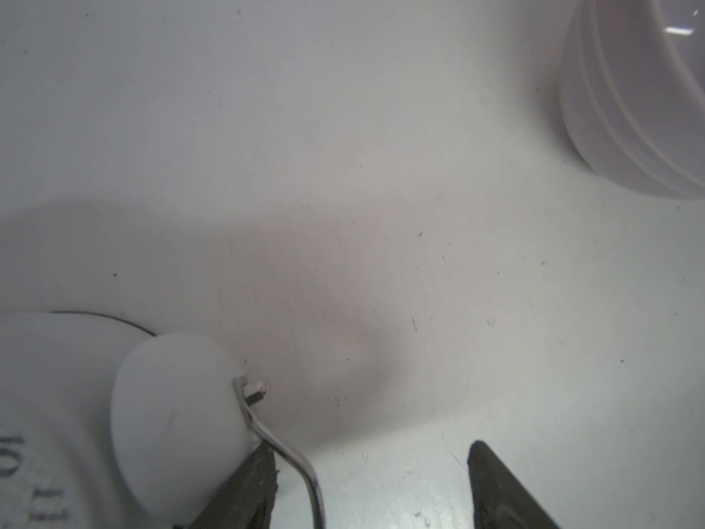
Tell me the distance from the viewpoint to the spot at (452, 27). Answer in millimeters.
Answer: 162 millimeters
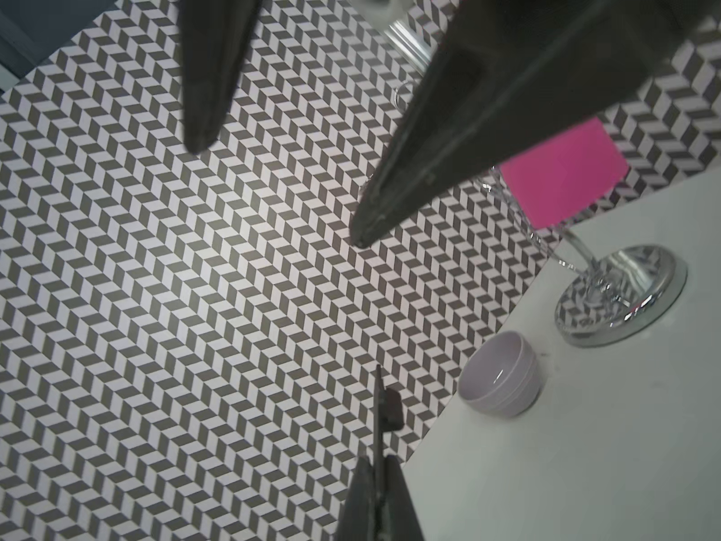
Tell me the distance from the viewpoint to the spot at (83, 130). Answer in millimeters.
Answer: 531 millimeters
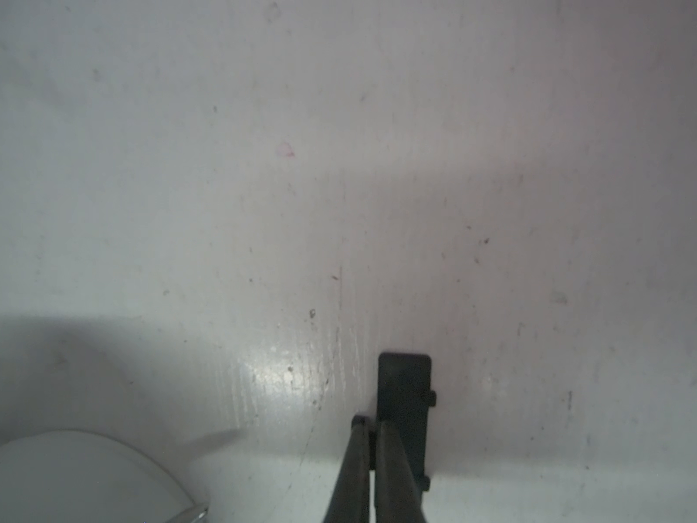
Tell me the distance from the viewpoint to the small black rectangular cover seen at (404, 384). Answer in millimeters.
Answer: 91 millimeters
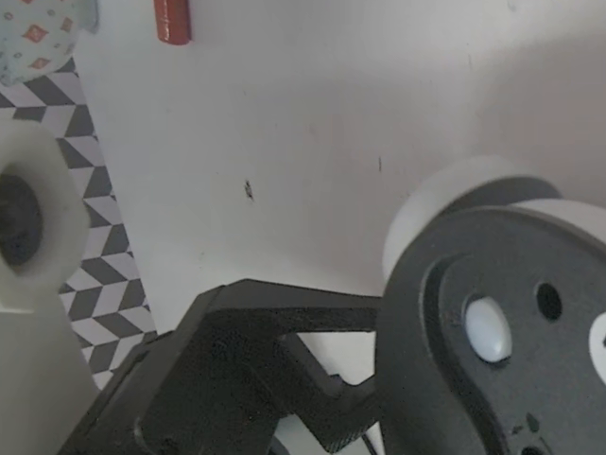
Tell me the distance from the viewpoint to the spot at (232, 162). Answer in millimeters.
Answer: 381 millimeters
